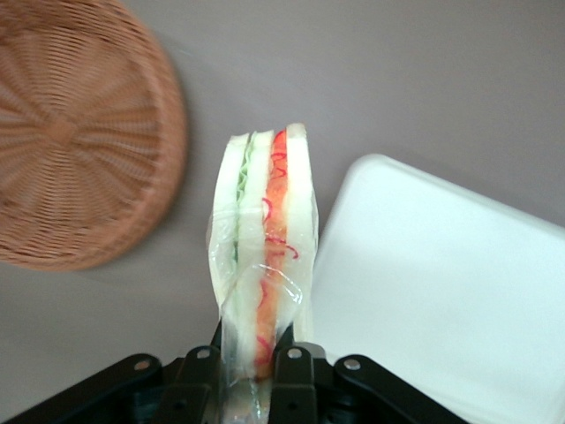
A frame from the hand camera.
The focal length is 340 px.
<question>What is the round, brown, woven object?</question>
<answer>A wicker basket.</answer>
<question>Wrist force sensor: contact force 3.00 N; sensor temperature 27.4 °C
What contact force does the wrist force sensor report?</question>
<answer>3.00 N</answer>
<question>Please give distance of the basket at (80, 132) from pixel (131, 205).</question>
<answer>Close to 9.9cm.</answer>
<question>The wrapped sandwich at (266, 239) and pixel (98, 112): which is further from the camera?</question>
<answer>The more distant is pixel (98, 112).</answer>
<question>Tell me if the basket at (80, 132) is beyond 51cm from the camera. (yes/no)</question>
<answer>No.</answer>
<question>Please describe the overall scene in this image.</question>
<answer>A black gripper holds a sandwich in clear plastic wrapping above a plain grey surface. A round, brown woven basket is at the upper left, and a white, rounded-corner object resembling a tray is at the right.</answer>
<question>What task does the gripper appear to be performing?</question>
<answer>Handling a wrapped sandwich.</answer>
